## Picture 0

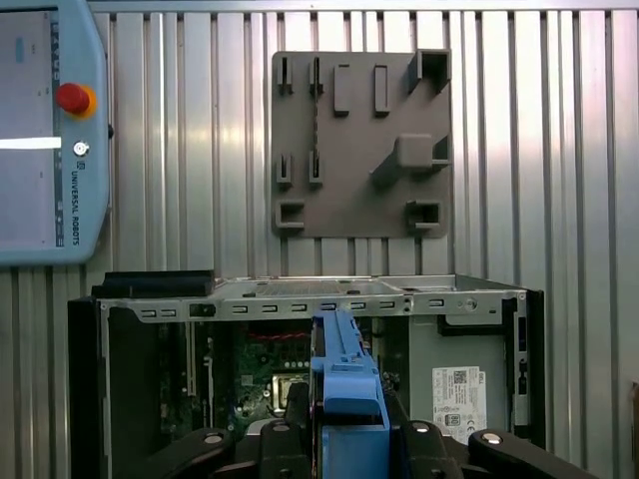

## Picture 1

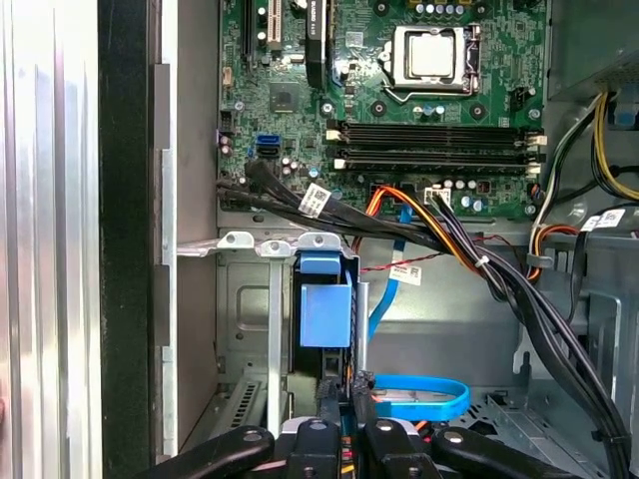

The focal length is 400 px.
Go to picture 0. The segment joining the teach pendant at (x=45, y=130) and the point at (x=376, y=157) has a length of 37 centimeters.
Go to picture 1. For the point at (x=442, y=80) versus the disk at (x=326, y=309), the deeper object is the point at (x=442, y=80).
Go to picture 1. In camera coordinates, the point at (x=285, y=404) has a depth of 17 centimeters.
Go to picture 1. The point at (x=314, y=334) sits 16 centimeters from the camera.
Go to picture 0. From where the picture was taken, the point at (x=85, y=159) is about 42 centimeters away.
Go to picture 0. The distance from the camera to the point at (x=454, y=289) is 43 centimeters.
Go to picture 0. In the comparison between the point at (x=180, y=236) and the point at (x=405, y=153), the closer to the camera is the point at (x=405, y=153).
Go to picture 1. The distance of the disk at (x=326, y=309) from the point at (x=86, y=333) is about 26 centimeters.
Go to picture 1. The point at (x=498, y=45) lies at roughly 29 centimeters from the camera.
